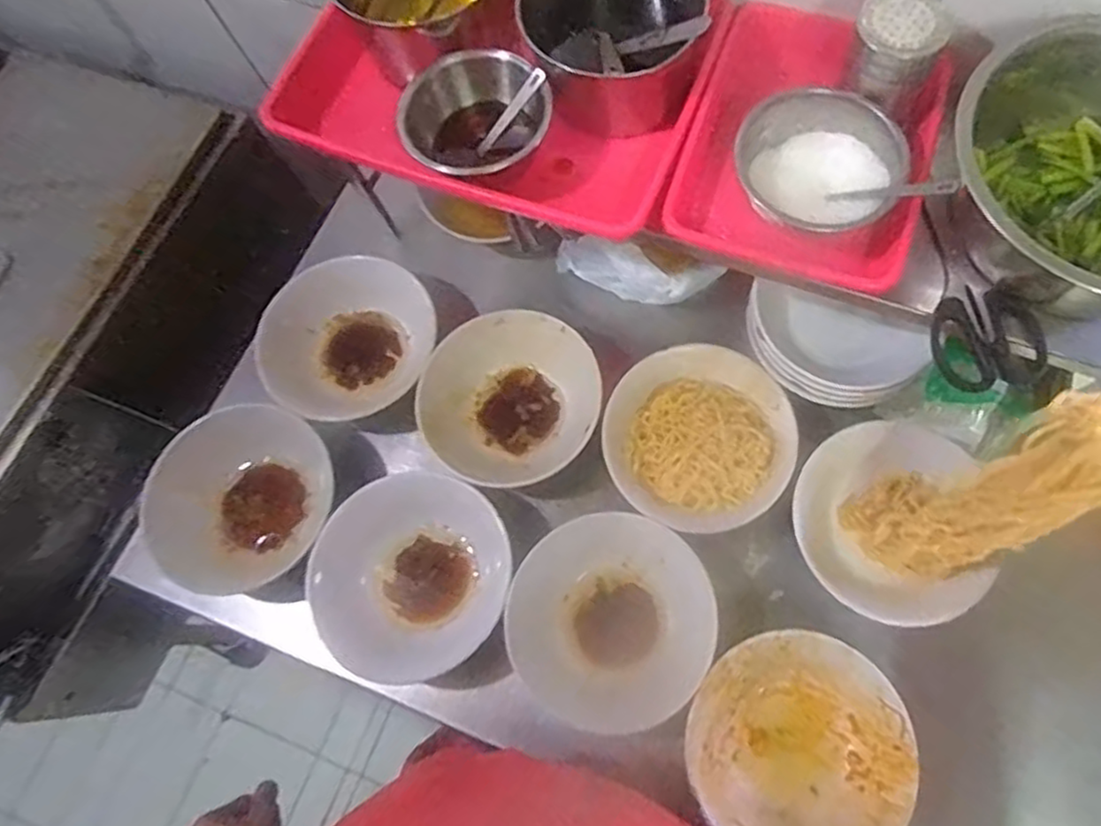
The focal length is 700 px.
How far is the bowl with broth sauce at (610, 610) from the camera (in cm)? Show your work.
Opposite edges: (610, 511), (610, 736)
Physical size ≈ 18.1 cm
Apparent size = 736 - 511 = 225 px
Depth = focal length × physical size / apparent size = 700 × 18.1 / 225 = 56.3 cm
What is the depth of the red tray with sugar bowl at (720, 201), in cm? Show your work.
Opposite edges: (847, 20), (773, 271)
Physical size ≈ 19.6 cm
Apparent size = √((847 - 773)² + (271 - 20)²) = 262 px
Depth = focal length × physical size / apparent size = 700 × 19.6 / 262 = 52.4 cm
